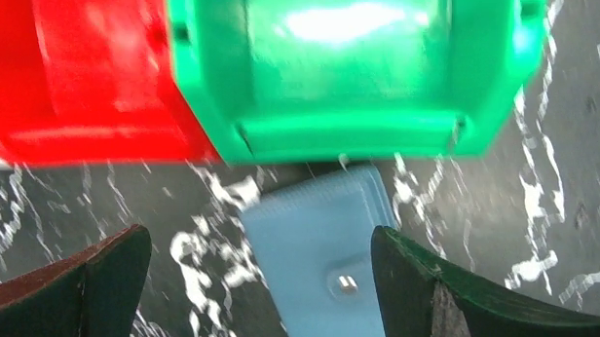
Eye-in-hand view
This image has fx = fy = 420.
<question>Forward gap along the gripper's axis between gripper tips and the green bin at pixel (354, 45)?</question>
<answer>4.2in</answer>
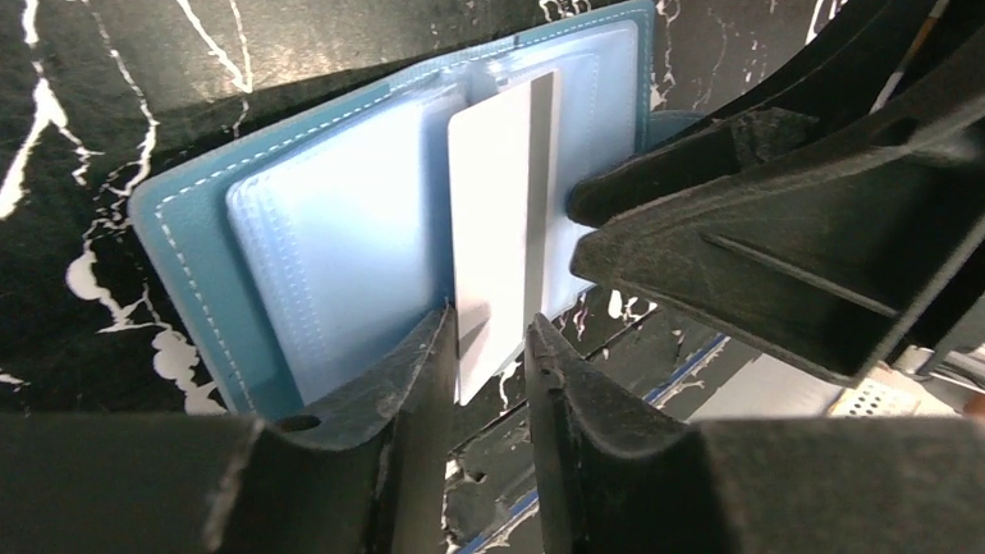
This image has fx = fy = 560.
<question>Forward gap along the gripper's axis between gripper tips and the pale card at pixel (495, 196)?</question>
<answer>1.1in</answer>
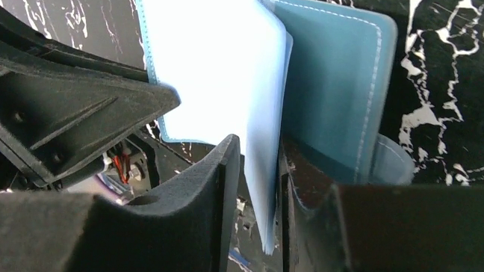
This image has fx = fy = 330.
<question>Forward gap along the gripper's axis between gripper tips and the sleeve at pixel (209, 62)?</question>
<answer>1.9in</answer>
